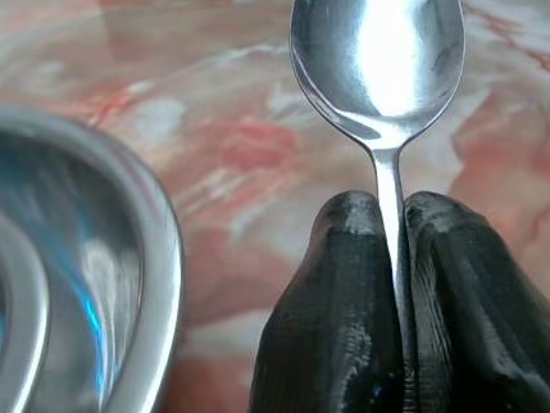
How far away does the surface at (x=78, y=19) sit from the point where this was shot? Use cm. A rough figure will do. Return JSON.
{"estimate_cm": 39}

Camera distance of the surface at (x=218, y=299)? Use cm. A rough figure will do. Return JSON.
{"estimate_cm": 15}

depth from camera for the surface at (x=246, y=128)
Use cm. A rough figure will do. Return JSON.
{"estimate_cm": 23}

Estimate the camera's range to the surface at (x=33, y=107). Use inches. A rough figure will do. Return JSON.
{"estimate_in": 11}

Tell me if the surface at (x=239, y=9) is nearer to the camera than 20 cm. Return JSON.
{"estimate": false}

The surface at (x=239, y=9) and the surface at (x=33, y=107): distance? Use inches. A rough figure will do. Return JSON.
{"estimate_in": 7}

